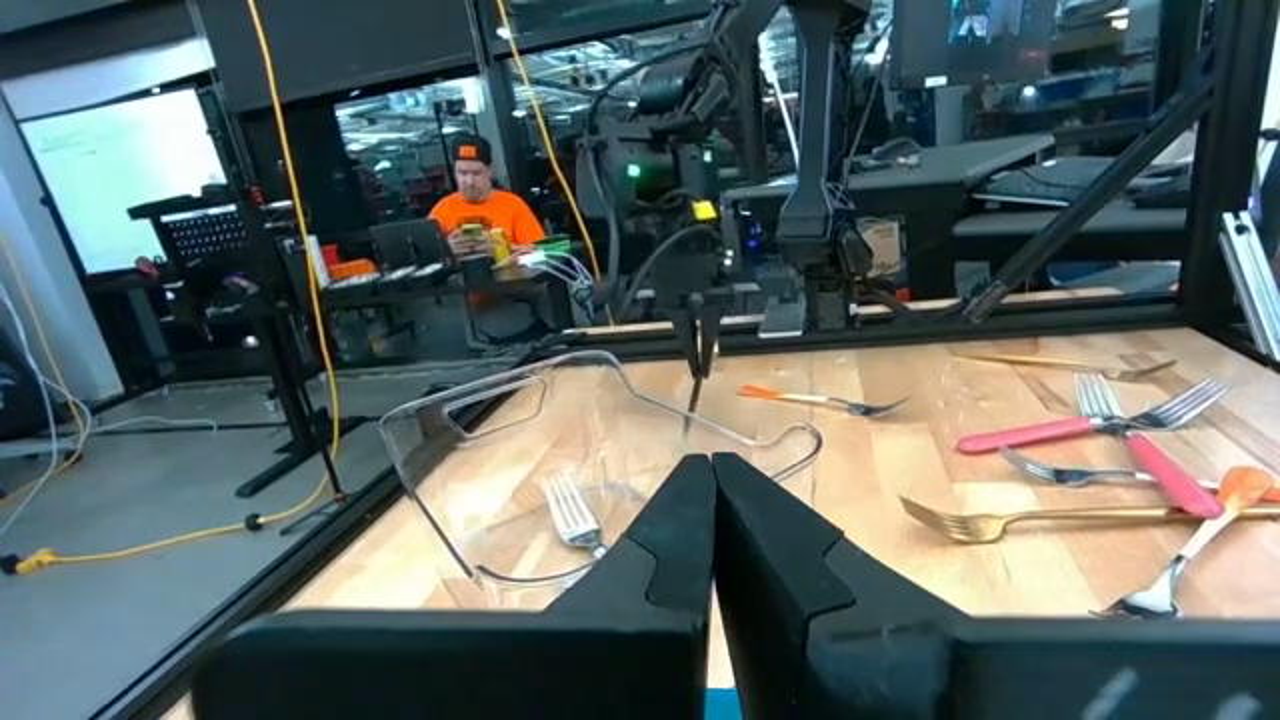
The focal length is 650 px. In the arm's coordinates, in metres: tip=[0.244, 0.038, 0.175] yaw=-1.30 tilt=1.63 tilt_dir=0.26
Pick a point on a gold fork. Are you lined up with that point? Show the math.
Gold fork: pixel (975, 529)
Where the gripper would land if it went straight down: below the picture
Offset right in the picture ~ 0.166 m
Offset up in the picture ~ 0.242 m
Picture right, in the arm's axes = (cos(yaw), sin(yaw)) = (cos(-1.30), sin(-1.30)) = (0.267, -0.964)
Picture up, in the arm's axes = (-sin(yaw), cos(yaw)) = (0.964, 0.267)
Move = offset right * picture right + offset up * picture up = 0.166 * (0.267, -0.964) + 0.242 * (0.964, 0.267) = (0.278, -0.095) m
Target = tip + move = (0.244, 0.038) + (0.278, -0.095) = (0.522, -0.057) m
Length of the move = sqrt(0.278**2 + (-0.095)**2) = 0.294 m
Lined up (within 0.02 m)? 0.294 >= 0.02, so no
